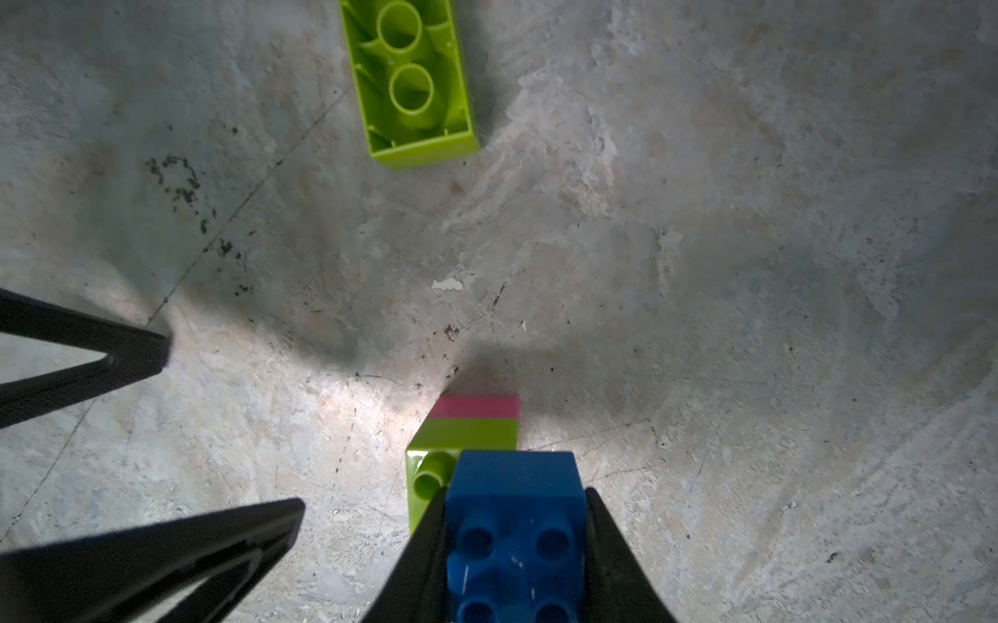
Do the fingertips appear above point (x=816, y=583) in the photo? Yes
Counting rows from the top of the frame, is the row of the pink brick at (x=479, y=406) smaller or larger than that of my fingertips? Smaller
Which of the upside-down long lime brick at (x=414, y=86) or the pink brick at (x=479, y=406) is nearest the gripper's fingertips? The pink brick
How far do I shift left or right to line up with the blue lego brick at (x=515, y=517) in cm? Right: 0.1 centimeters
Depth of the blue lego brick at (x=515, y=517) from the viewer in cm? ~7.6 centimeters
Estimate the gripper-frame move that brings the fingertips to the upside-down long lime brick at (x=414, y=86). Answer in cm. Left: 2.9 centimeters, then up: 9.6 centimeters, then forward: 5.9 centimeters
